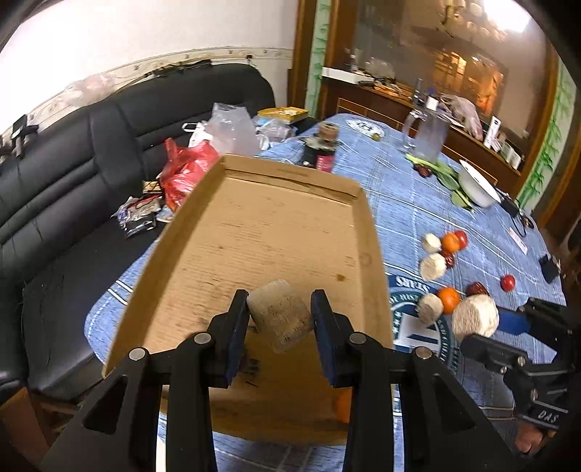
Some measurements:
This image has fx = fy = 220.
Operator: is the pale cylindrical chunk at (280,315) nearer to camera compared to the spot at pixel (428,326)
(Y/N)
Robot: Y
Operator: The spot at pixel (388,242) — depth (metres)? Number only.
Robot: 0.28
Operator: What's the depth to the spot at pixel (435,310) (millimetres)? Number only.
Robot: 184
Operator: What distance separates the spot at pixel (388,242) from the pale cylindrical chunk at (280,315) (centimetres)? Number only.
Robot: 23
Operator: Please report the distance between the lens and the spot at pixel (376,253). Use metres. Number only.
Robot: 0.22
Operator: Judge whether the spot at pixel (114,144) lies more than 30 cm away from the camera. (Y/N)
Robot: Y
